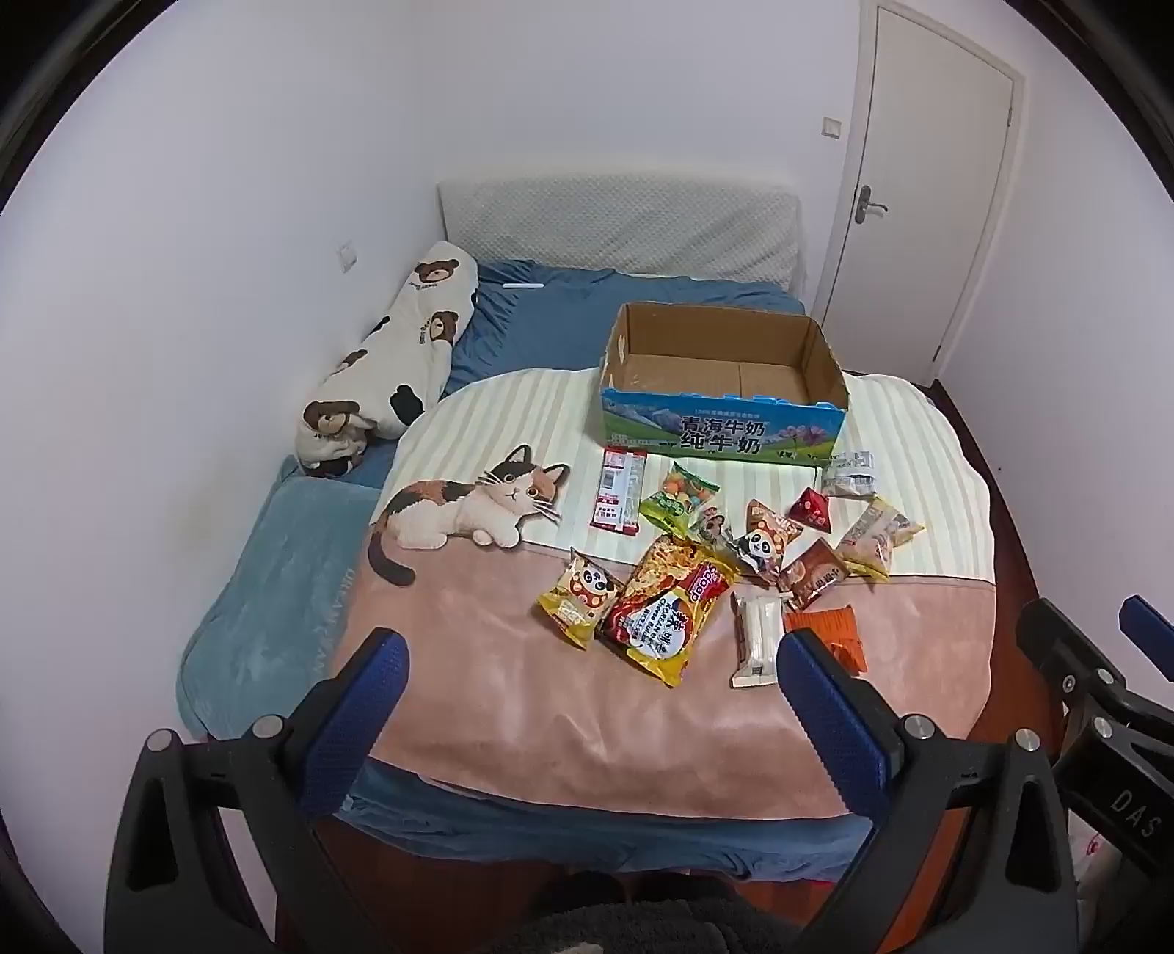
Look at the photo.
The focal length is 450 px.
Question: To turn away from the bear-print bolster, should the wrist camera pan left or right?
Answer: right

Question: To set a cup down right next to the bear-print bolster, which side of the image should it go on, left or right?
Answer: left

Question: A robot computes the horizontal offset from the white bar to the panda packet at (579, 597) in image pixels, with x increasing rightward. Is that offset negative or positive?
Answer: negative

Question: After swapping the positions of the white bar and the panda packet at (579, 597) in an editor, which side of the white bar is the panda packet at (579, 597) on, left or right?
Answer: right

